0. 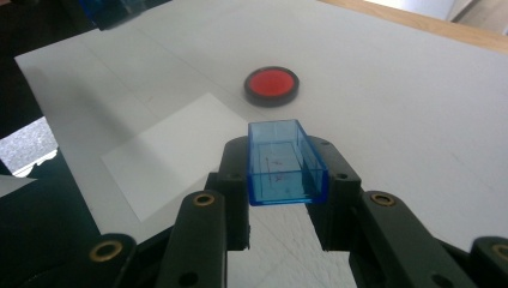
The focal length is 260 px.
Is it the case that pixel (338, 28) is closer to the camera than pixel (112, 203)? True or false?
False.

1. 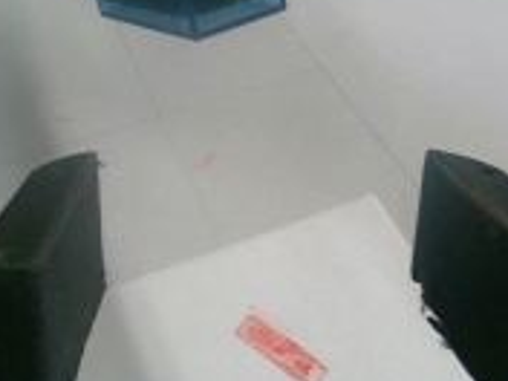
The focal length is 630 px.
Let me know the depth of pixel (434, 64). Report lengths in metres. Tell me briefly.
In camera coordinates, pixel (434, 64) has a depth of 0.338 m.

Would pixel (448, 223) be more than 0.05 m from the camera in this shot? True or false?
True.

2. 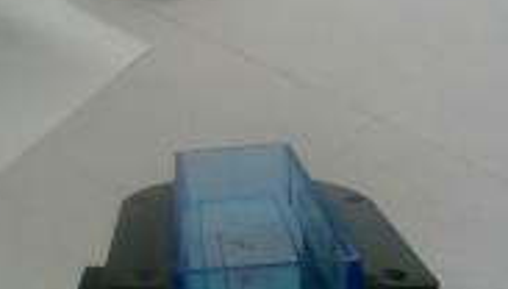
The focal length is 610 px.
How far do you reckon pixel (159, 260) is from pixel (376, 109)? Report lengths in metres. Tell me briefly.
The 3D distance between pixel (159, 260) and pixel (376, 109) comes to 0.187 m.

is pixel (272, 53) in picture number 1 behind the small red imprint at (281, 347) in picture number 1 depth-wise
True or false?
True.

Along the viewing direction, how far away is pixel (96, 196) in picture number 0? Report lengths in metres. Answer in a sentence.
Pixel (96, 196) in picture number 0 lies at roughly 0.252 m from the camera.

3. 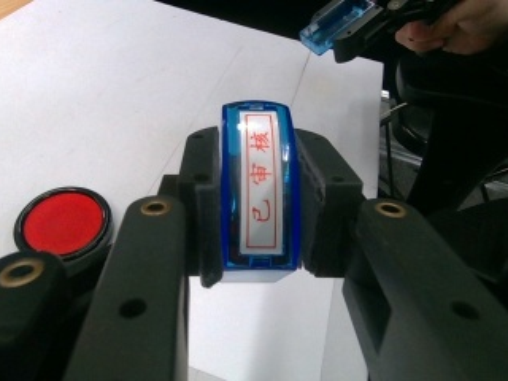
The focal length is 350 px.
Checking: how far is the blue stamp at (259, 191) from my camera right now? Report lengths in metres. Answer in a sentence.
From the lens, the blue stamp at (259, 191) is about 0.100 m away.

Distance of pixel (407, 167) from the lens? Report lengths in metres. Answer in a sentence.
Relative to the camera, pixel (407, 167) sits at a depth of 1.341 m.

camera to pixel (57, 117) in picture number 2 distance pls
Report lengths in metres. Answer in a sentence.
The distance from the camera to pixel (57, 117) in picture number 2 is 0.265 m.

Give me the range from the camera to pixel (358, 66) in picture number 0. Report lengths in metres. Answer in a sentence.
The range from the camera to pixel (358, 66) in picture number 0 is 0.352 m.

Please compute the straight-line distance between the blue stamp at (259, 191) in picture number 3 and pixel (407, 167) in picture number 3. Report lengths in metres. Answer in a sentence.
The 3D distance between the blue stamp at (259, 191) in picture number 3 and pixel (407, 167) in picture number 3 comes to 1.370 m.

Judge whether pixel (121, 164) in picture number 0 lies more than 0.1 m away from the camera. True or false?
True.

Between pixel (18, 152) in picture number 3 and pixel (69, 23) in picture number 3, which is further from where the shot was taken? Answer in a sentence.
Of the two, pixel (69, 23) in picture number 3 and pixel (18, 152) in picture number 3, the farther is pixel (69, 23) in picture number 3.

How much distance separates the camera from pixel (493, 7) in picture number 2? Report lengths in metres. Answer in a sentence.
The camera is separated from pixel (493, 7) in picture number 2 by 0.291 m.

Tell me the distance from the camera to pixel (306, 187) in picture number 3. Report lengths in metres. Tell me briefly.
Pixel (306, 187) in picture number 3 sits 0.097 m from the camera.

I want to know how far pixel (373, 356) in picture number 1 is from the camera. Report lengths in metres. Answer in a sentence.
The camera is separated from pixel (373, 356) in picture number 1 by 0.234 m.

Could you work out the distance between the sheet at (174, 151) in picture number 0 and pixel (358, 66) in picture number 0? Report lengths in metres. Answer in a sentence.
The distance of the sheet at (174, 151) in picture number 0 from pixel (358, 66) in picture number 0 is about 0.265 m.

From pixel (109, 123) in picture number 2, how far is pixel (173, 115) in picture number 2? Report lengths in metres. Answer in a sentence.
distance from pixel (109, 123) in picture number 2 to pixel (173, 115) in picture number 2 is roughly 0.028 m

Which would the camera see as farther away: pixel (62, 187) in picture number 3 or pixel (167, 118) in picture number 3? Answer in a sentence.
Comparing pixel (62, 187) in picture number 3 with pixel (167, 118) in picture number 3, the object at greater depth is pixel (167, 118) in picture number 3.

